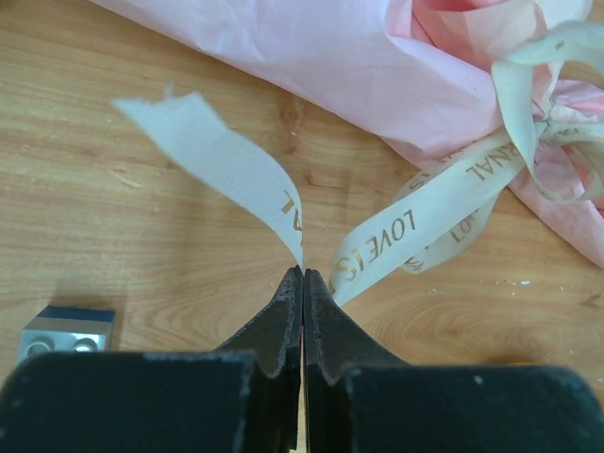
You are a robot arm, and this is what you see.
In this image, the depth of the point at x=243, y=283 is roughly 230 millimeters.
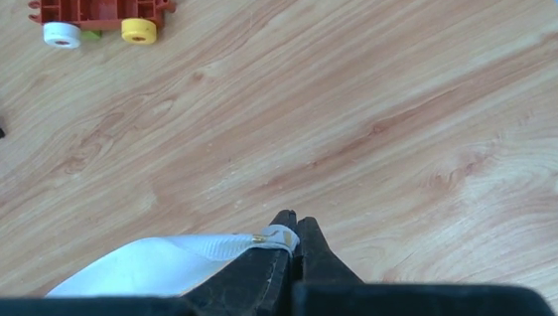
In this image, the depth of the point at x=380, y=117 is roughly 315 millimeters.
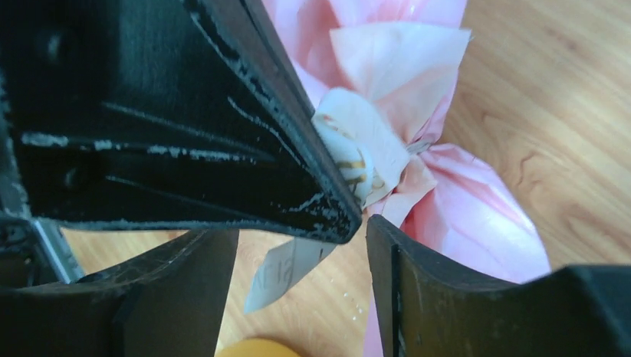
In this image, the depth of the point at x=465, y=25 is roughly 241 millimeters.
